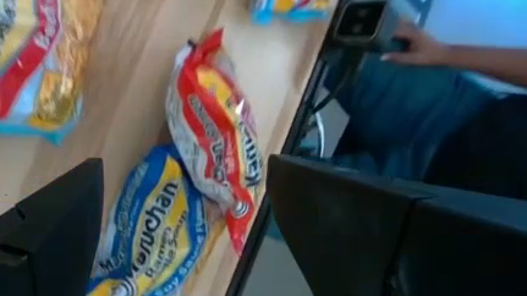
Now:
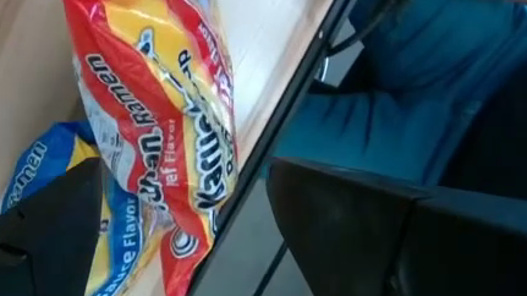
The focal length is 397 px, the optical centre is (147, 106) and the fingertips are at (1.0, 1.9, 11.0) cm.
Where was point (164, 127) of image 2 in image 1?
[225, 136]
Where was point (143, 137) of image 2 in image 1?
[213, 144]
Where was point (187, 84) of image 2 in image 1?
[234, 113]
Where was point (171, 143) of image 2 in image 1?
[229, 145]
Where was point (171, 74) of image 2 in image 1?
[226, 107]
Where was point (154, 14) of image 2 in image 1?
[214, 77]
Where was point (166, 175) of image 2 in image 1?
[227, 166]
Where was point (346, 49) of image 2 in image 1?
[325, 106]
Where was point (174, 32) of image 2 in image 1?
[224, 87]
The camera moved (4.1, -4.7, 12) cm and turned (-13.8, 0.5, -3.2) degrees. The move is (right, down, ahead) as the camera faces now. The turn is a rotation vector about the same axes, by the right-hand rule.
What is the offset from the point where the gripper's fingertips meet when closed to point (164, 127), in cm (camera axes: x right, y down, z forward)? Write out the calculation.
In image 1: (225, 136)
Lens distortion: small
Without the rotation = (225, 136) rotated by (13.8, -0.5, 3.2) degrees = (223, 44)
Shift in y = 44 − 127 = -83 px
Pixels from centre = 44 − 106 = -62 px
Depth = (focal length × move down − pixels from centre × move ahead) ÷ shift = (397 × (-4.7) − (-62) × 12) ÷ (-83) = (-1865.9 − (-744)) ÷ (-83) = -1121.9 ÷ (-83) = 13.5 cm
Right of the camera = (x − centre x) × depth ÷ focal length = (164 − 147) × 13.5 ÷ 397 = 0.6 cm
Down from the camera = (y − centre y) × depth ÷ focal length = (127 − 106) × 13.5 ÷ 397 = 0.7 cm
From the fingertips = (right, down, depth) − fingertips = (0.6, 0.7, 13.5) − (1.0, 1.9, 11.0) = (-0.4, -1.2, 2.5) cm
Between the fingers? no
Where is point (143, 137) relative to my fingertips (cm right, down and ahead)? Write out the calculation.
In image 1: (213, 144)
Lens distortion: small
Without the rotation = (213, 144) rotated by (13.8, -0.5, 3.2) degrees = (210, 51)
Shift in y = 51 − 137 = -86 px
Pixels from centre = 51 − 106 = -55 px
Depth = (focal length × move down − pixels from centre × move ahead) ÷ shift = (397 × (-4.7) − (-55) × 12) ÷ (-86) = (-1865.9 − (-660)) ÷ (-86) = -1205.9 ÷ (-86) = 14.0 cm
Right of the camera = (x − centre x) × depth ÷ focal length = (143 − 147) × 14.0 ÷ 397 = -0.1 cm
Down from the camera = (y − centre y) × depth ÷ focal length = (137 − 106) × 14.0 ÷ 397 = 1.1 cm
From the fingertips = (right, down, depth) − fingertips = (-0.1, 1.1, 14.0) − (1.0, 1.9, 11.0) = (-1.1, -0.8, 3.0) cm
Between the fingers? no
